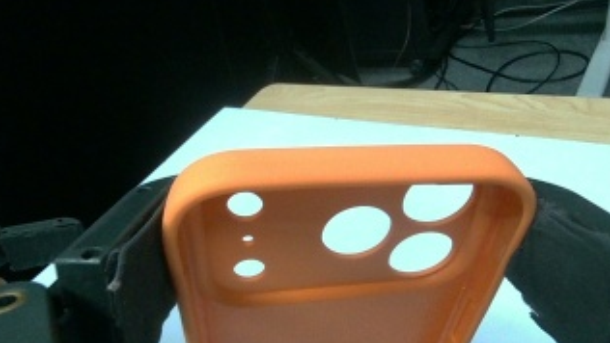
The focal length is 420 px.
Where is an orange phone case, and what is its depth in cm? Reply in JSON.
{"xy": [327, 328], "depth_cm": 9.9}
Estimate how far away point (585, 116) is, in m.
0.402
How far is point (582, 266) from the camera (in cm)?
7.2
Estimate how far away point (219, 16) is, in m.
1.455
